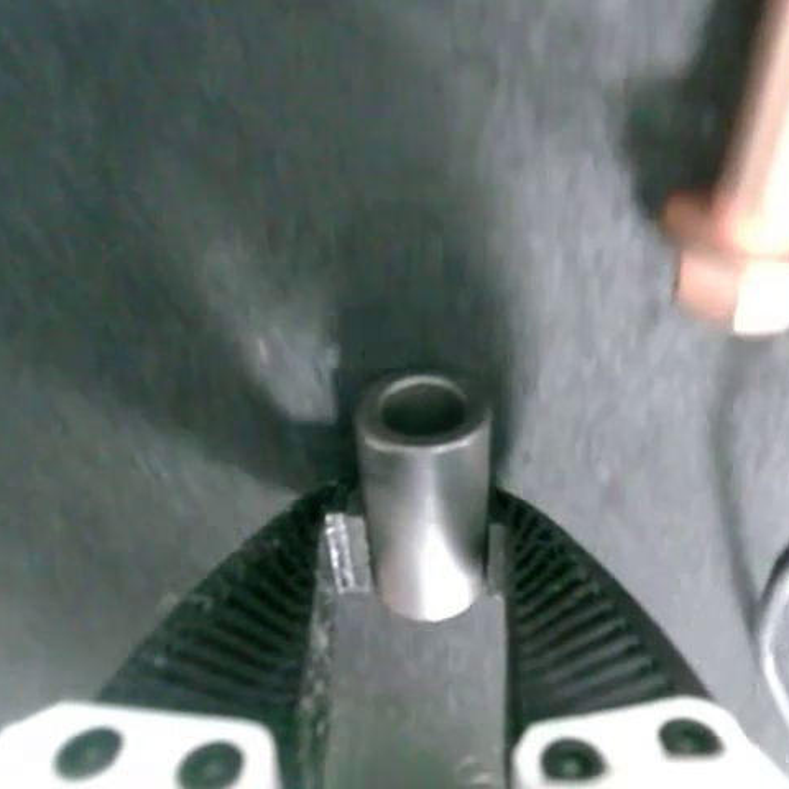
What's the real length of the grey sleeve @ (426, 477), longest dimension? Measure in m. No need to be exact.
0.04 metres

How much is the width of the grey sleeve @ (426, 477)? Measure in m. No need to be exact.
0.02 metres

Find the real distance, not the image one, between the grey sleeve @ (426, 477) and the copper bolt @ (775, 150). Measure in m. No need to be exact.
0.06 metres

Estimate depth: the copper bolt @ (775, 150). Measure in m. No need to be exact.
0.09 metres

